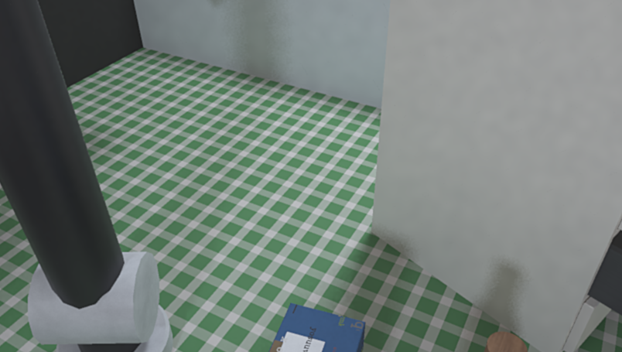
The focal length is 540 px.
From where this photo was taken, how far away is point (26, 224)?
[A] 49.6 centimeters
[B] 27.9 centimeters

[A]

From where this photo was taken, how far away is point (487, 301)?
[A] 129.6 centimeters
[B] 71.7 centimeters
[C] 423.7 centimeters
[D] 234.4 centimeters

[B]

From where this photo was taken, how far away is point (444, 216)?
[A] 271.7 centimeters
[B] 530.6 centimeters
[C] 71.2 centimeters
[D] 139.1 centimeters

[C]

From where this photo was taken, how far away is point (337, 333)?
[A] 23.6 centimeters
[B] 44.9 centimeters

[B]

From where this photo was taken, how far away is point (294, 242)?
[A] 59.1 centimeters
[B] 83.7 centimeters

[B]

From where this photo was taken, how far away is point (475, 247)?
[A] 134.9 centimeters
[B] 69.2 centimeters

[B]

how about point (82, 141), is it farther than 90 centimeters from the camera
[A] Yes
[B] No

[B]

